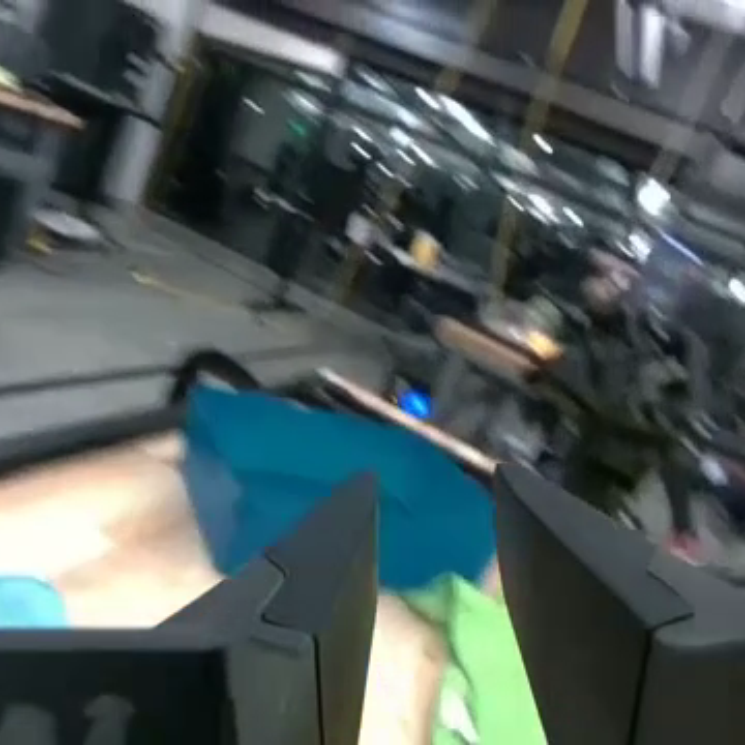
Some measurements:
Starting from the current fingertip position, how should the arm move in the gripper frame to reach the green towel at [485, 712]?
=> Right: 0.061 m, down: 0.284 m and forward: 0.226 m.
